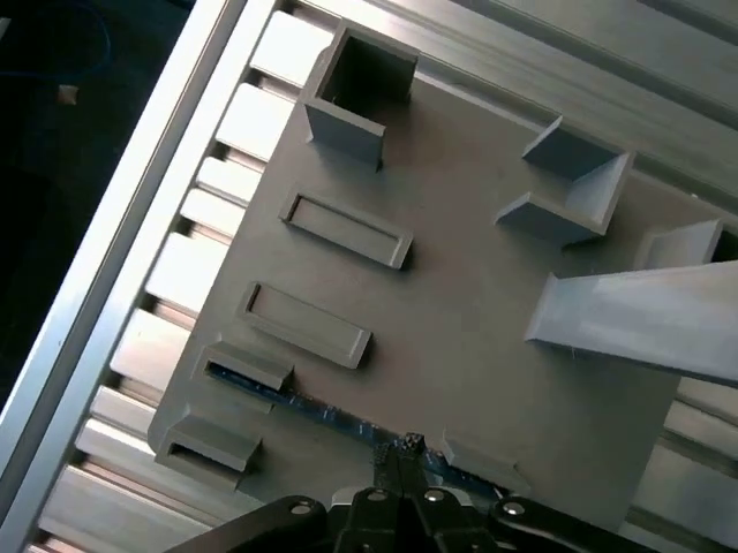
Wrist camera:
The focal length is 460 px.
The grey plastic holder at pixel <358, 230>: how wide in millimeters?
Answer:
16
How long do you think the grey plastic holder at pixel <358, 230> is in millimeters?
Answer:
56
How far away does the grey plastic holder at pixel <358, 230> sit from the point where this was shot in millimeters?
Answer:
200
